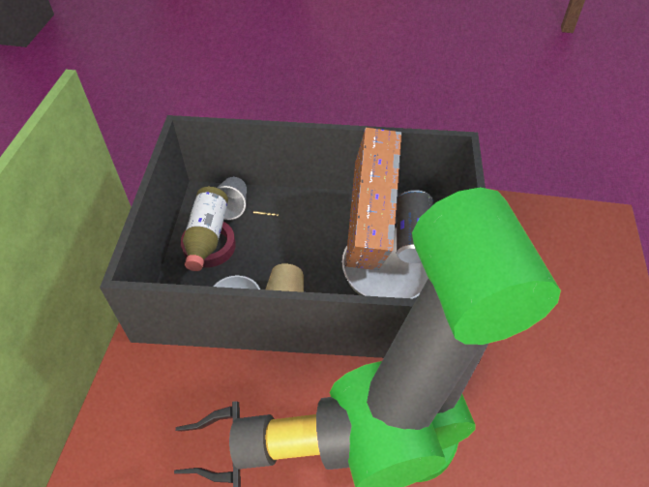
depth from camera for the box seen at (373, 199)
In centimetres, please. Digits only.
92
Quick one: depth of the cup seen at (234, 197) (centimetres)? Digits only.
120
Check whether the can seen at (407, 222) lies at a greater depth than the spot at pixel (368, 416). Yes or no?
yes
